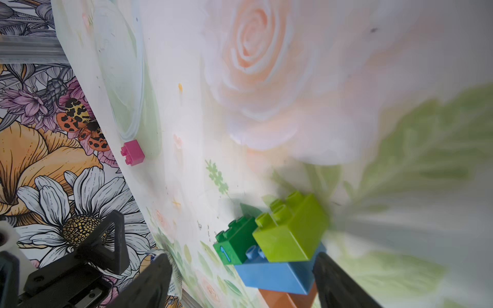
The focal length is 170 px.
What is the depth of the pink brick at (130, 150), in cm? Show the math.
Real size ~ 4.3 cm
Edge pixels: (126, 142), (138, 164)
Size in the image = sqrt((138 - 126)**2 + (164 - 142)**2) = 25 px
Distance = focal length * real size / size in the image = 170 * 4.3 / 25 = 29.2 cm
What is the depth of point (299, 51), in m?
0.086
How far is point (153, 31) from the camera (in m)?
0.163
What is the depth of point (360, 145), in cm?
8.3
